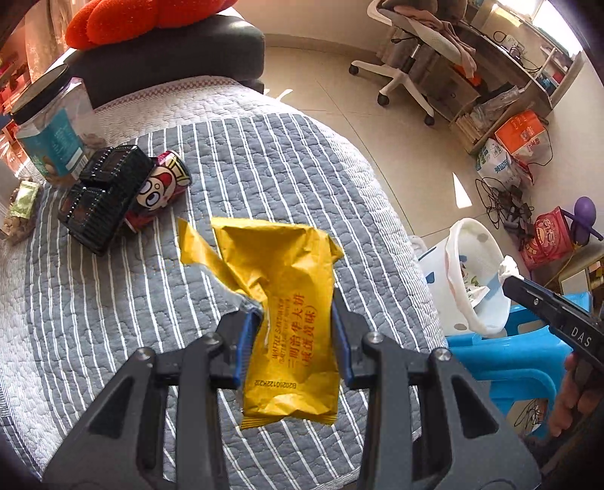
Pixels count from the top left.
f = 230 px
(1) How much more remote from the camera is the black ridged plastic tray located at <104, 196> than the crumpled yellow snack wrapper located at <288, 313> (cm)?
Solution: That's about 4.5 cm.
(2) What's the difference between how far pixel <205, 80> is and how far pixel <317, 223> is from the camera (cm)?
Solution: Roughly 7.1 cm.
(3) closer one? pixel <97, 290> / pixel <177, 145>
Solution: Should be pixel <97, 290>.
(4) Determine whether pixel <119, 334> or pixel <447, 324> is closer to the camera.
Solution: Looks like pixel <119, 334>.
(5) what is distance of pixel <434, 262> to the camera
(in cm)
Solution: I'd estimate 29.1 cm.
